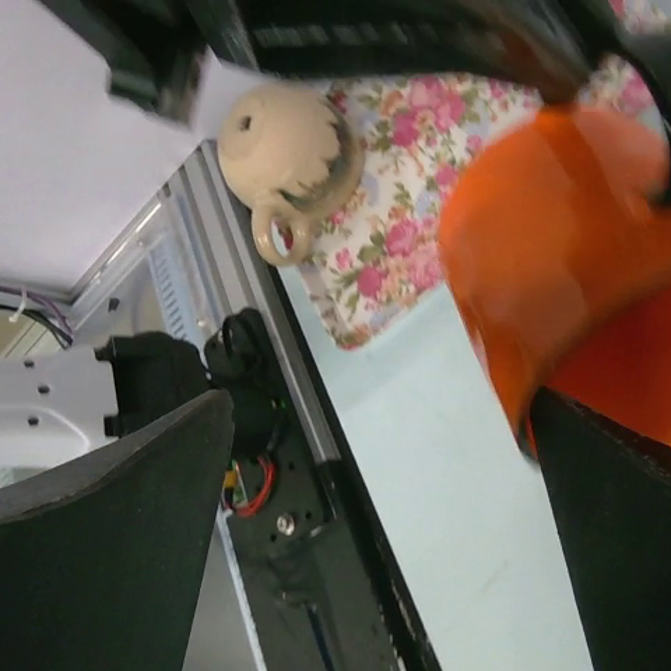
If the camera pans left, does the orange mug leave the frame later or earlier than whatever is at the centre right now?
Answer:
Earlier.
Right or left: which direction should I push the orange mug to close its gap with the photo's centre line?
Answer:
Left.
